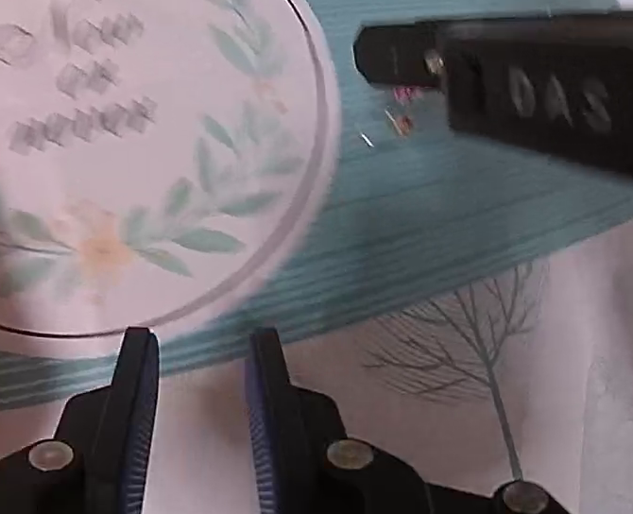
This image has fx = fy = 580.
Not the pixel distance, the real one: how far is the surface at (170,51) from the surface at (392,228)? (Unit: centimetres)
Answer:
10.9 centimetres.
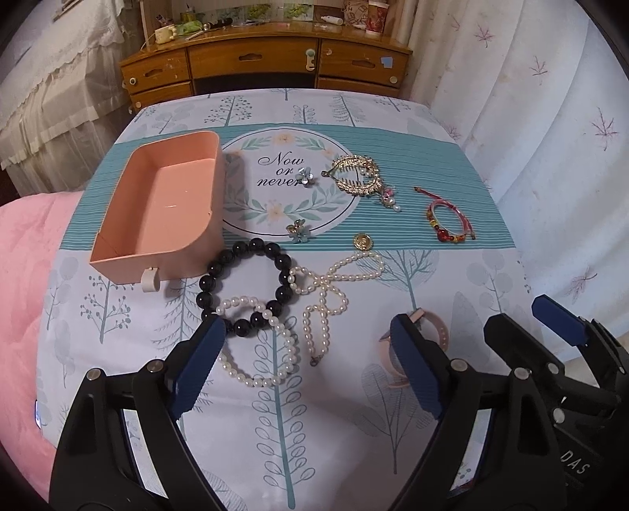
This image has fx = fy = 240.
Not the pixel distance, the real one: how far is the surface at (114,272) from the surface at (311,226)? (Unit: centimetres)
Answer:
20.7 centimetres.
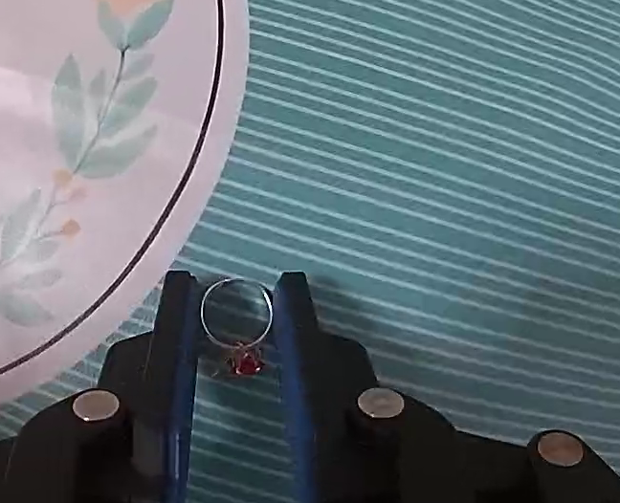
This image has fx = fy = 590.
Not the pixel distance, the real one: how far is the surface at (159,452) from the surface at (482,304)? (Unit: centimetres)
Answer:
8.9 centimetres.
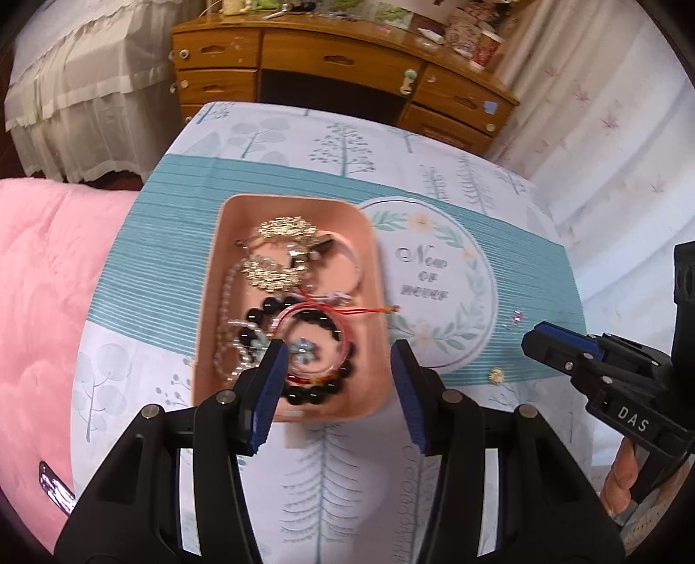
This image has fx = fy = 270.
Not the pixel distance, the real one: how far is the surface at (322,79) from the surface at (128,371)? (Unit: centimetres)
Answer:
87.0 centimetres.
